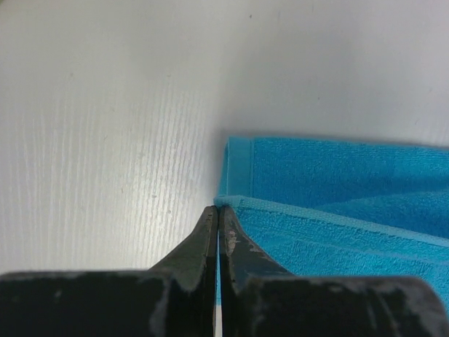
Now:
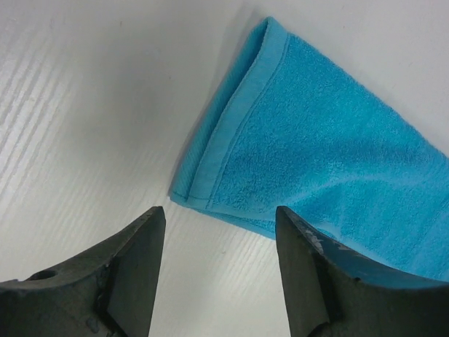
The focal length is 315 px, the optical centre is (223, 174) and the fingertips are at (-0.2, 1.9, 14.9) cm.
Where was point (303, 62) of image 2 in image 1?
[276, 158]
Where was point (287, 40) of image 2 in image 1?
[251, 148]
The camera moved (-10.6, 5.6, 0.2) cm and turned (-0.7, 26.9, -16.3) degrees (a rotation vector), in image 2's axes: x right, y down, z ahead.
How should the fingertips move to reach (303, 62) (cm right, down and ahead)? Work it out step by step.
Match in image 1: (276, 158)
Lens distortion: small
With the camera's turn undone = (276, 158) rotated by (0.7, -26.9, 16.3) degrees = (130, 148)
Disparity in x = 130 − 303 = -173 px
Pixels from centre = 130 − 223 = -93 px
Depth = (focal length × move right − pixels from centre × move ahead) / disparity = (315 × (-10.6) − (-93) × 0.2) / (-173) = (-3339 − (-18.6)) / (-173) = -3320.4 / (-173) = 19.2 cm
Right of the camera = (x − centre x) × depth / focal length = (303 − 223) × 19.2 / 315 = 4.9 cm
Down from the camera = (y − centre y) × depth / focal length = (62 − 174) × 19.2 / 315 = -6.8 cm
From the fingertips = (right, down, depth) − fingertips = (4.9, -6.8, 19.2) − (-0.2, 1.9, 14.9) = (5.1, -8.7, 4.3) cm
Would the fingertips close on that exact spot? no
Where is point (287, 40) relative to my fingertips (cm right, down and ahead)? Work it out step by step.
Match in image 1: (251, 148)
Lens distortion: small
With the camera's turn undone = (251, 148) rotated by (0.7, -26.9, 16.3) degrees = (107, 130)
Disparity in x = 107 − 287 = -180 px
Pixels from centre = 107 − 223 = -116 px
Depth = (focal length × move right − pixels from centre × move ahead) / disparity = (315 × (-10.6) − (-116) × 0.2) / (-180) = (-3339 − (-23.2)) / (-180) = -3315.8 / (-180) = 18.4 cm
Right of the camera = (x − centre x) × depth / focal length = (287 − 223) × 18.4 / 315 = 3.7 cm
Down from the camera = (y − centre y) × depth / focal length = (40 − 174) × 18.4 / 315 = -7.8 cm
From the fingertips = (right, down, depth) − fingertips = (3.7, -7.8, 18.4) − (-0.2, 1.9, 14.9) = (3.9, -9.7, 3.5) cm
Would the fingertips close on that exact spot? no
